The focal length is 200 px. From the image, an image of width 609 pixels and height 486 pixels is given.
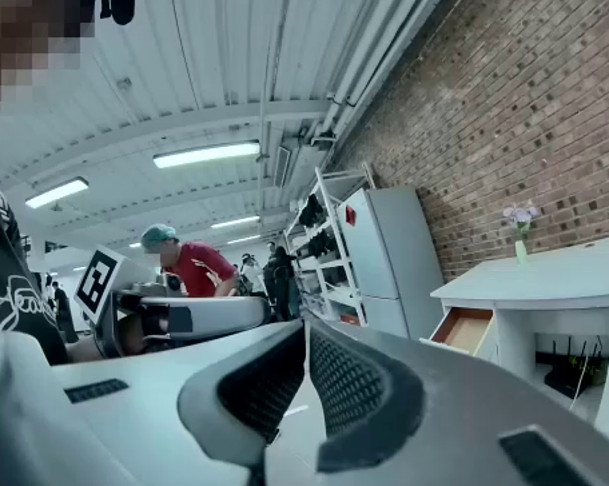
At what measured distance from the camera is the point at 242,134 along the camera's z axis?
95.73 inches

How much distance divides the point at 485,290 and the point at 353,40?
2.329 meters

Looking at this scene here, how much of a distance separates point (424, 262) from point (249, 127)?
2528mm

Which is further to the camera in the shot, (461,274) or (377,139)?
(377,139)

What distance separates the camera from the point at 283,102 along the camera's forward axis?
6.690 feet

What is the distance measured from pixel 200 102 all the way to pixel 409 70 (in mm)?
2119

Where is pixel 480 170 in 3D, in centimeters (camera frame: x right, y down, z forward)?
(122.2, -46.9, 107.5)

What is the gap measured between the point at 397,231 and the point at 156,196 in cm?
411.1

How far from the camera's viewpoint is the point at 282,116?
2067mm

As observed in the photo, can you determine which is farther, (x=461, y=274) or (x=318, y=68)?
(x=318, y=68)

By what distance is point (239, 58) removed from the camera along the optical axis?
4.449ft

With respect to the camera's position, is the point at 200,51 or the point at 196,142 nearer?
the point at 200,51

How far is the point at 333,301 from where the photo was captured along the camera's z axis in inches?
112.59

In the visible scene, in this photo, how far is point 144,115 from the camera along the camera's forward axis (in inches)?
62.85

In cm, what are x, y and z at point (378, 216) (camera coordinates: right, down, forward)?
(57.2, -19.3, 149.1)

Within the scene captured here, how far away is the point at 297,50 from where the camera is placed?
1.404 m

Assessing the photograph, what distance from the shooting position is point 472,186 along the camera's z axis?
1173 mm

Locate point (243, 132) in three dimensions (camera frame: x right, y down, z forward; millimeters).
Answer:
(-829, -1471, 2409)

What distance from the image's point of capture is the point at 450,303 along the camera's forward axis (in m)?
0.994

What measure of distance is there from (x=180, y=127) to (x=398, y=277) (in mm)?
2575

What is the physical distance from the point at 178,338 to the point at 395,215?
1.653 m

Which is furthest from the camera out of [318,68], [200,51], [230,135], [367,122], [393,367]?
[230,135]

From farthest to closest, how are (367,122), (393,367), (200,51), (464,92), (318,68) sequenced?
(367,122) → (318,68) → (200,51) → (464,92) → (393,367)
